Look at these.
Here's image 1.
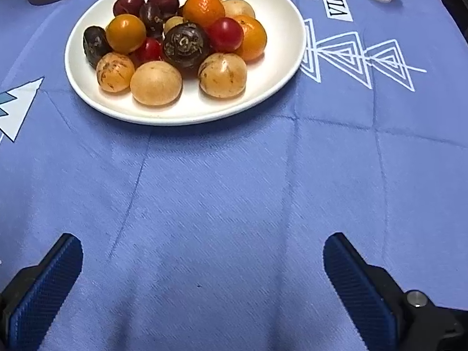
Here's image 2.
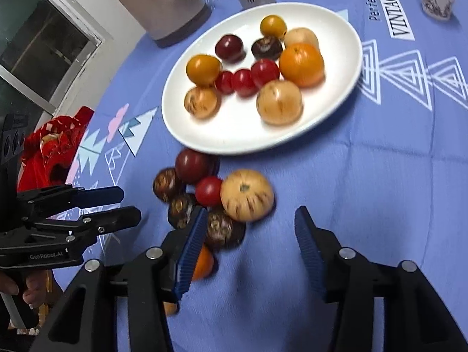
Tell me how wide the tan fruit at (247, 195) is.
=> 1.7 inches
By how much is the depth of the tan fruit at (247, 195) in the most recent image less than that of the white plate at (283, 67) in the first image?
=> 3.6 inches
